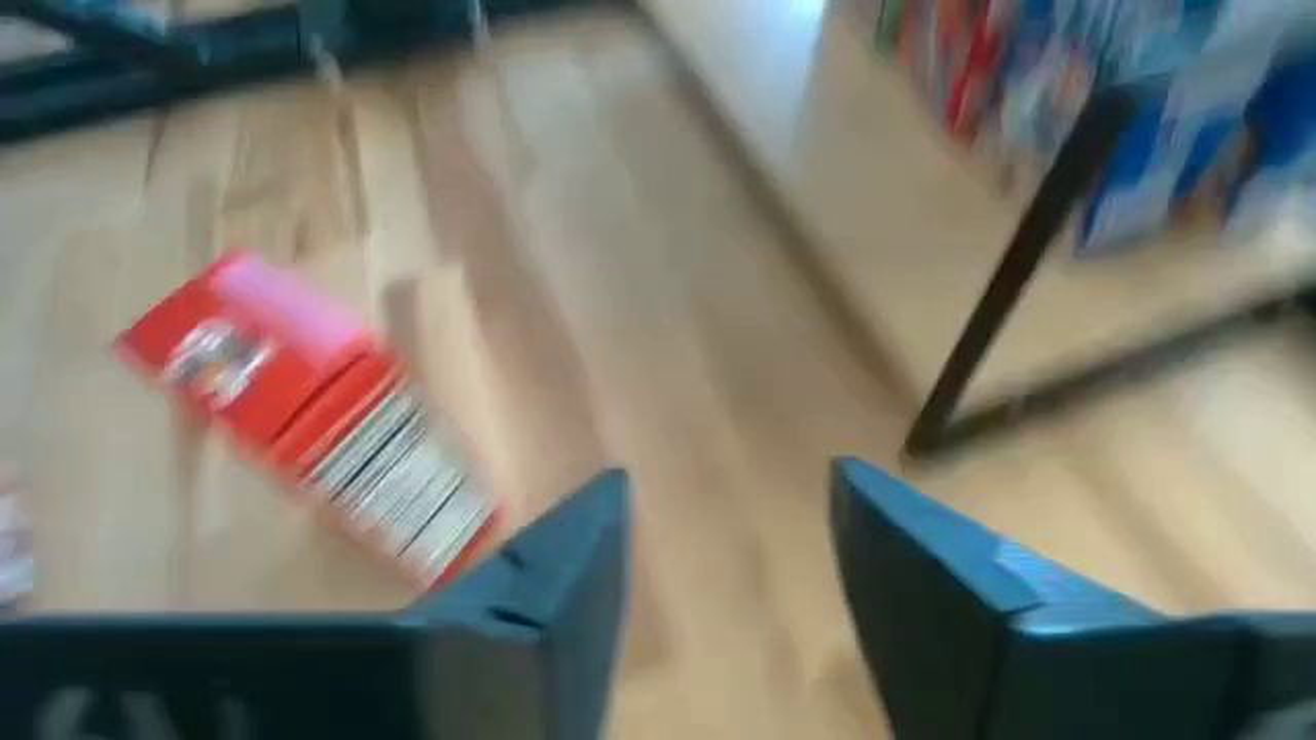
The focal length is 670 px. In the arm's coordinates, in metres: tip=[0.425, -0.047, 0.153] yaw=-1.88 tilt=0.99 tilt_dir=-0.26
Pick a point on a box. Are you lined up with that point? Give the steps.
Box: at (262, 358)
Spot straight below the gripper: (732, 683)
Error right in the picture ≈ -0.123 m
Error up in the picture ≈ 0.056 m
Picture right, in the arm's axes = (cos(yaw), sin(yaw)) = (cos(-1.88), sin(-1.88)) = (-0.304, -0.953)
Picture up, in the arm's axes = (-sin(yaw), cos(yaw)) = (0.953, -0.304)
Move = error right × picture right + error up × picture up = -0.123 × (-0.304, -0.953) + 0.056 × (0.953, -0.304) = (0.091, 0.100) m
Target = tip + move = (0.425, -0.047) + (0.091, 0.100) = (0.516, 0.053) m
Length of the move = √(0.091² + 0.100²) = 0.135 m
Lined up (within 0.02 m)? 0.135 ≥ 0.02, so no
